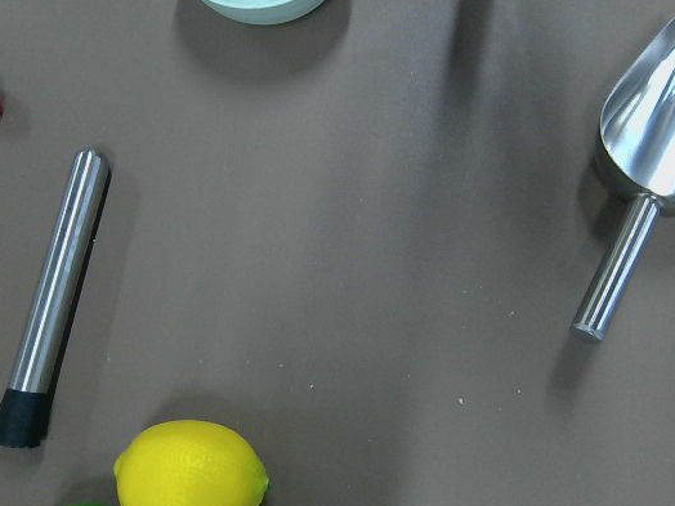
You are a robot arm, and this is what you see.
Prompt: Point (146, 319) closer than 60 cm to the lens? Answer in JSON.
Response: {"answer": true}

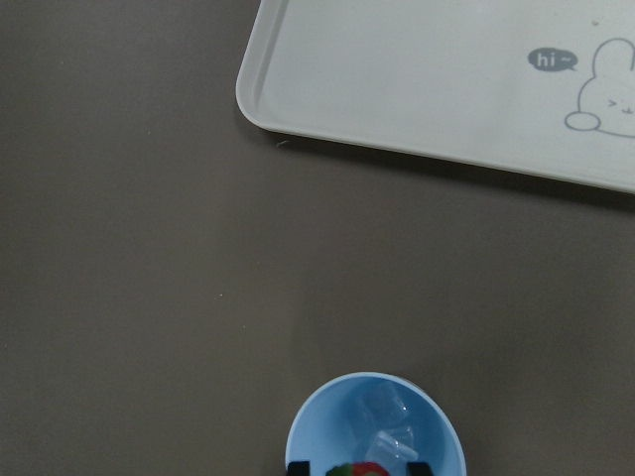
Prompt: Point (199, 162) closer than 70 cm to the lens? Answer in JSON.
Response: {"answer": true}

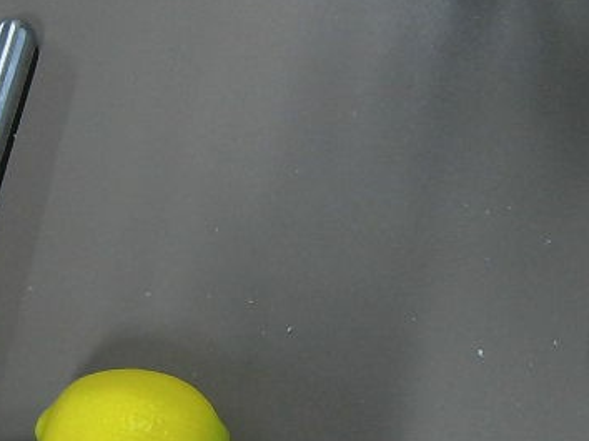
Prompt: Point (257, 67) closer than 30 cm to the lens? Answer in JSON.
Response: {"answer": false}

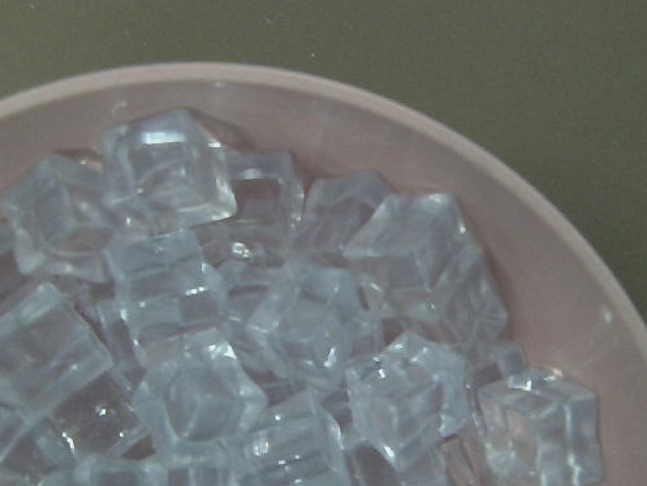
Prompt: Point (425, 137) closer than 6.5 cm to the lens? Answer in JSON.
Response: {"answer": false}

